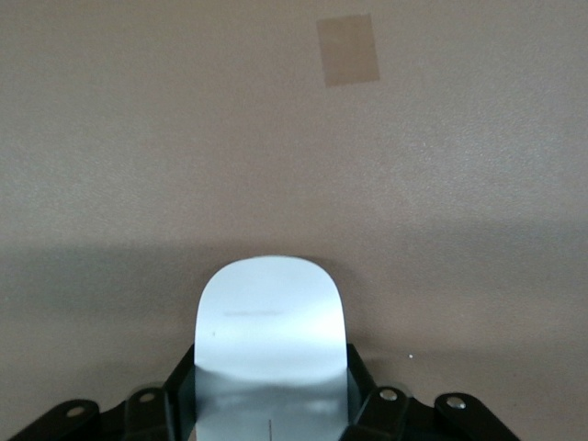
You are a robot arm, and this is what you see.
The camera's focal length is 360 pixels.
How far from the camera would you say the small white glossy oval mouse @ (272, 322) is? Use a full sentence. The depth of the small white glossy oval mouse @ (272, 322) is 135 mm.
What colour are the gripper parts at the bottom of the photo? Black
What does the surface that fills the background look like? It is a mostly bare, beige-brown surface with soft shadows across it.
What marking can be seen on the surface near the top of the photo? There is a plain four-sided patch, slightly darker than the area around it.
Work out how far the point at (135, 74) is from the camera's viewpoint. Use a full sentence. The distance between the lens and the point at (135, 74) is 152 mm.
Find the distance between the point at (517, 332) and the camera. Use a full sentence. The z-distance from the camera to the point at (517, 332) is 152 mm.
From this vantage point, how far off is the point at (56, 110)? Use a full sentence. Along the camera's viewing axis, the point at (56, 110) is 153 mm out.
